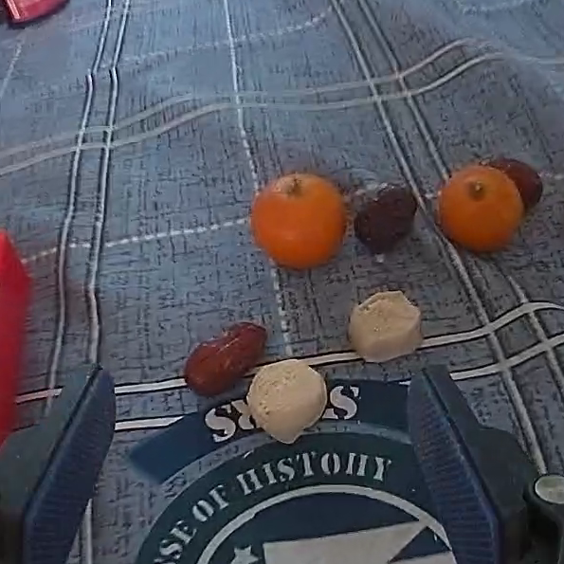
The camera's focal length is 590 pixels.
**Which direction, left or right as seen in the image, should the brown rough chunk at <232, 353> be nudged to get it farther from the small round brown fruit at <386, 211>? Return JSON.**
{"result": "left"}

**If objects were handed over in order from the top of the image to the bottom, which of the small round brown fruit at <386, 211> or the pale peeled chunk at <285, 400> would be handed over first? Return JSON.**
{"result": "the small round brown fruit"}

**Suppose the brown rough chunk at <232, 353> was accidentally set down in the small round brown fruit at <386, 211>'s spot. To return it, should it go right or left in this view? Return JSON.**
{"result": "left"}

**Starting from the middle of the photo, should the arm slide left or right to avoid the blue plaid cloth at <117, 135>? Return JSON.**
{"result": "right"}

